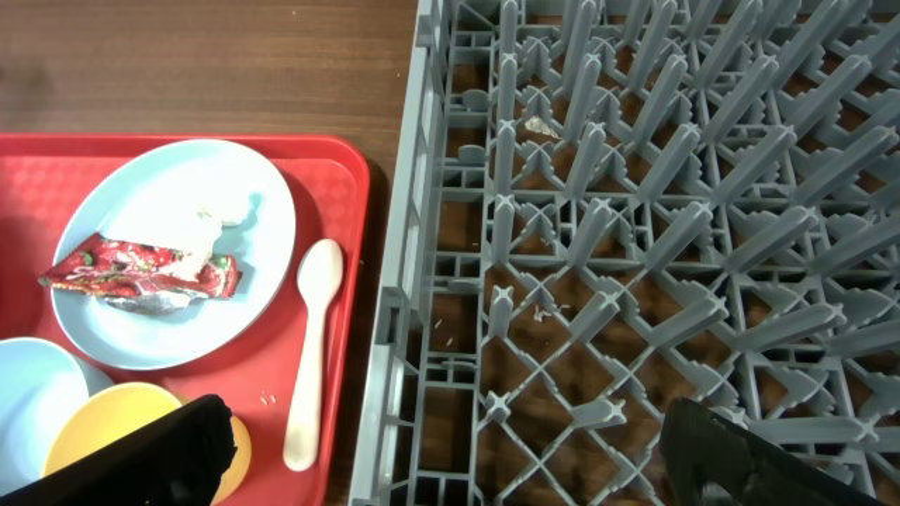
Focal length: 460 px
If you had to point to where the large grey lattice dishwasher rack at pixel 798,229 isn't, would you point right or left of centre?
left
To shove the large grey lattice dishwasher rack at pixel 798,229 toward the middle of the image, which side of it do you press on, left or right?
right
